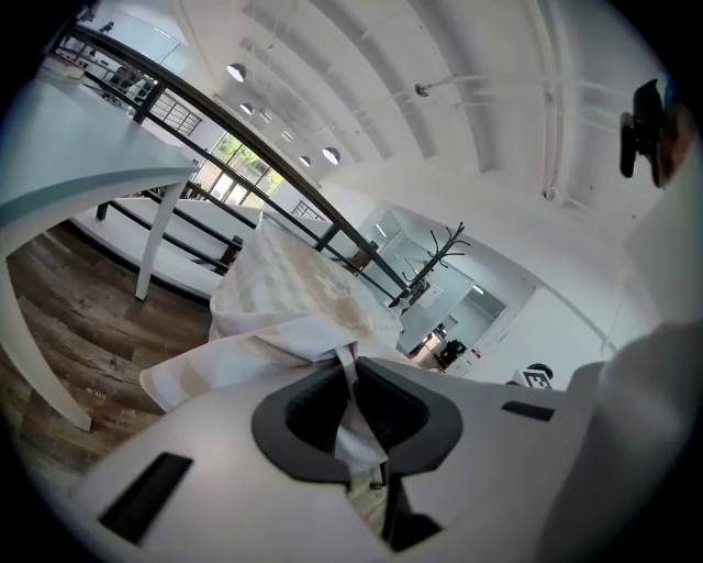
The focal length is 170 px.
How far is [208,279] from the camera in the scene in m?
0.934

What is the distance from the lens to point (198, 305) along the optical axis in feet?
2.697

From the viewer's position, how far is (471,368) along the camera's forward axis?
192.6 centimetres

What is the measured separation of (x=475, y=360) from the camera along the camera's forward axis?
2001 millimetres

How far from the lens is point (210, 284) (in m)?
0.927
